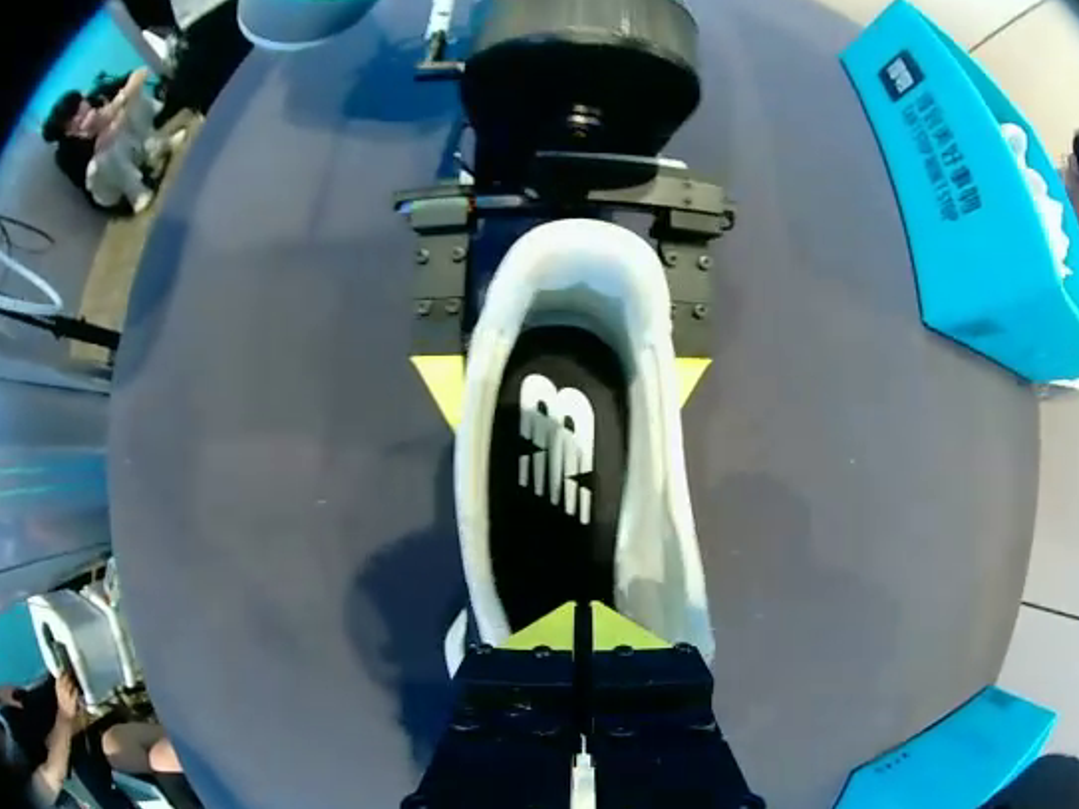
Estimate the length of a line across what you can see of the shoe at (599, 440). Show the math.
Real size ≈ 6.8 cm
Edge pixels: (456, 449), (681, 436)
Apparent size = √((681 − 456)² + (449 − 436)²) = 225 px
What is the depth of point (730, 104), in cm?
22.4
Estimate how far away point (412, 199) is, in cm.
13.1
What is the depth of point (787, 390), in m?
0.227
